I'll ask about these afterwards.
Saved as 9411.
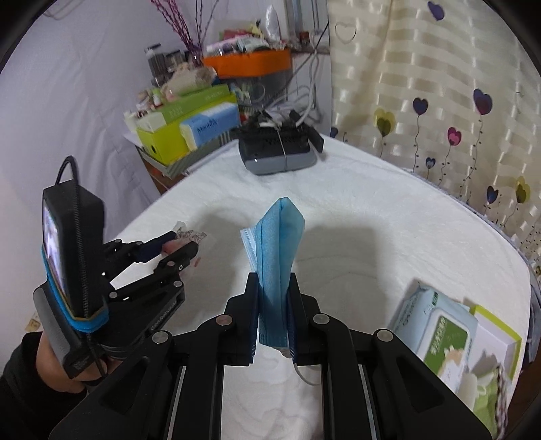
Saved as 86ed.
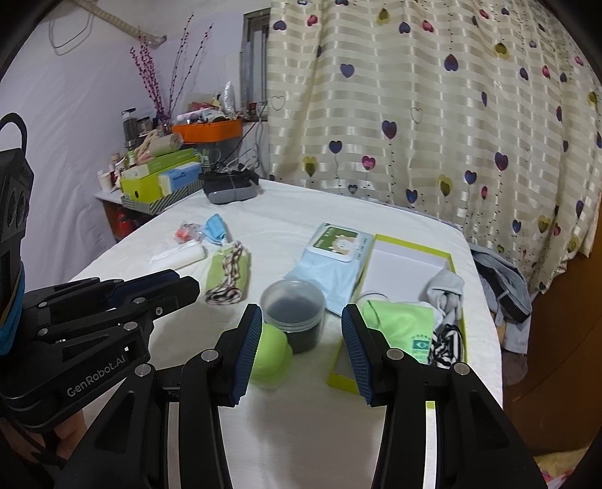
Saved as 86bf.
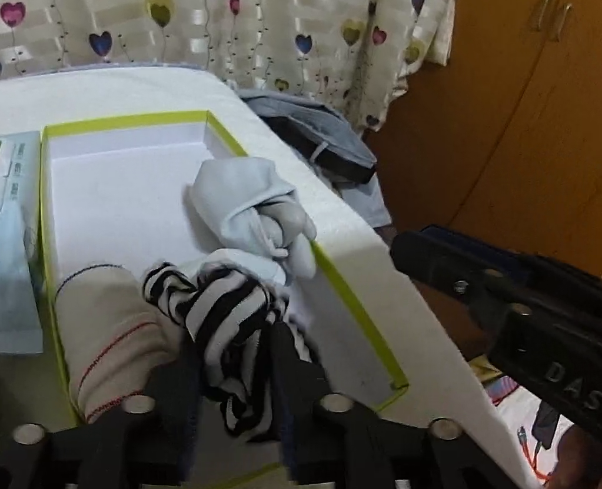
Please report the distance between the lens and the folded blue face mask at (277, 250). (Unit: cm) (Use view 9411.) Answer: It's about 10.0 centimetres away.
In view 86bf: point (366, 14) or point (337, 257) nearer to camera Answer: Point (337, 257) is closest.
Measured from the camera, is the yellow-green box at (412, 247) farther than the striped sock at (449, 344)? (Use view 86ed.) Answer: Yes.
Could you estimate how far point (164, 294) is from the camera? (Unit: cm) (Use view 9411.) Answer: Its depth is about 13.6 centimetres.
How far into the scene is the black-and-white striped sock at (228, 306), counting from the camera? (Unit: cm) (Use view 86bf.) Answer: I'd say 10.7 centimetres.
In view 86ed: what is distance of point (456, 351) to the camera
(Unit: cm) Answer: Somewhere near 20.3 centimetres.
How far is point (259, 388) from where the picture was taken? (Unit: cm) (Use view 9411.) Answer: I'd say 16.5 centimetres.
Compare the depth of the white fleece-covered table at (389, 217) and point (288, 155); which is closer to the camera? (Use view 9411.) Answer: Looks like the white fleece-covered table at (389, 217).
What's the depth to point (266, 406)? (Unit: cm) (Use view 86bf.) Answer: It's 10.8 centimetres away.
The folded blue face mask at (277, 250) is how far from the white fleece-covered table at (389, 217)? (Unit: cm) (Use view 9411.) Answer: I get 25.7 centimetres.
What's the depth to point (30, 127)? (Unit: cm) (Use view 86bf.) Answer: That's 27.5 centimetres.
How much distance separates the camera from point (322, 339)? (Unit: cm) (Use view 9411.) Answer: The depth is 6.6 centimetres.
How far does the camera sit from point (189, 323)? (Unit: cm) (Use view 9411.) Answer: Estimated at 21.5 centimetres.
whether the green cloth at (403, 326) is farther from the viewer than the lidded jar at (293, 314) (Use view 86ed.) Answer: No.
